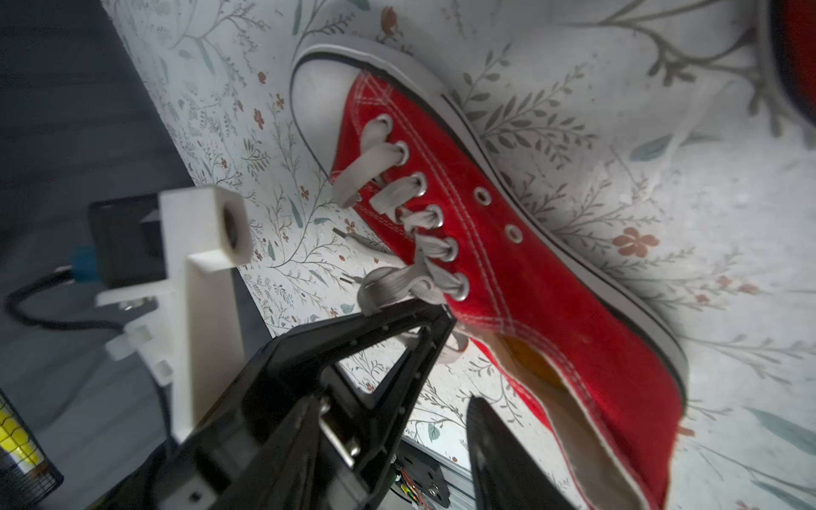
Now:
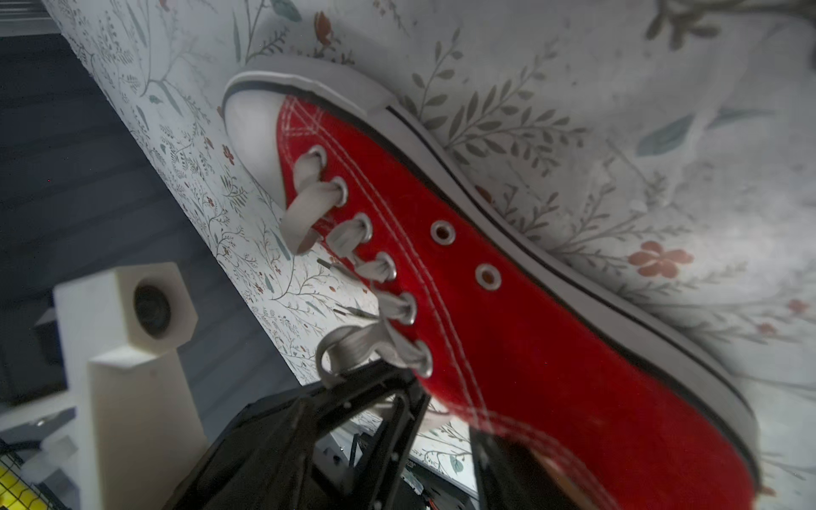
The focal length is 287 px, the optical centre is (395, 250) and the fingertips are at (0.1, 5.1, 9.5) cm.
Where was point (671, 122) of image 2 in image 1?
[657, 138]
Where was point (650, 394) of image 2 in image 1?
[621, 332]
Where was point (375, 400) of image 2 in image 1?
[406, 328]
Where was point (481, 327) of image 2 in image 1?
[506, 270]
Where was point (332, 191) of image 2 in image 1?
[395, 152]
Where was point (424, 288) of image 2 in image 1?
[467, 233]
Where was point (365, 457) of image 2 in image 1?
[388, 379]
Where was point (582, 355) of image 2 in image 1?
[577, 296]
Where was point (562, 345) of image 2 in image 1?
[564, 288]
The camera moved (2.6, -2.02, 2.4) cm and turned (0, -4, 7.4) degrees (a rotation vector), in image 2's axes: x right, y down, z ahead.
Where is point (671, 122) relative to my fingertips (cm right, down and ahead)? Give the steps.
Match in image 1: (657, 138)
Lens distortion: small
Corrected for the turn = (657, 138) rotated by (0, 4, -7.4) degrees = (678, 94)
Parallax in y = 94 - 122 = -28 px
Pixels from centre = 94 - 250 = -156 px
Depth = (focal length × move down - pixels from centre × move ahead) / parallax = (287 × (-2.02) - (-156) × 2.4) / (-28) = (-579.74 - (-374.4)) / (-28) = -205.34 / (-28) = 7.3 cm
Right of the camera ≈ 7.0 cm
Down from the camera ≈ -3.1 cm
Offset = (right, down, depth) - fingertips = (7.0, -3.1, 7.3) - (0.1, 5.1, 9.5) = (6.9, -8.2, -2.2) cm
Between the fingers? no
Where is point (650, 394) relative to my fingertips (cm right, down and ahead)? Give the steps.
Match in image 1: (621, 332)
Lens distortion: small
Corrected for the turn = (621, 332) rotated by (0, 4, -7.4) degrees = (665, 304)
Parallax in y = 304 - 394 = -90 px
Pixels from centre = 304 - 250 = 54 px
Depth = (focal length × move down - pixels from centre × move ahead) / parallax = (287 × (-2.02) - 54 × 2.4) / (-90) = (-579.74 - 129.6) / (-90) = -709.34 / (-90) = 7.9 cm
Right of the camera ≈ 7.1 cm
Down from the camera ≈ 3.7 cm
Offset = (right, down, depth) - fingertips = (7.1, 3.7, 7.9) - (0.1, 5.1, 9.5) = (7.0, -1.4, -1.6) cm
Between the fingers? no
